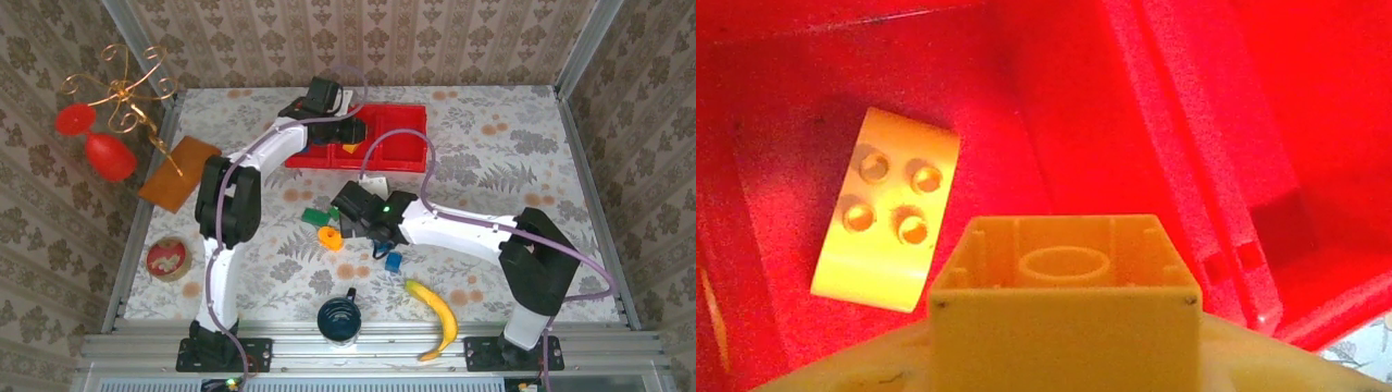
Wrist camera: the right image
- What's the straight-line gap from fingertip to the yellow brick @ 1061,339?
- about 3.7 cm
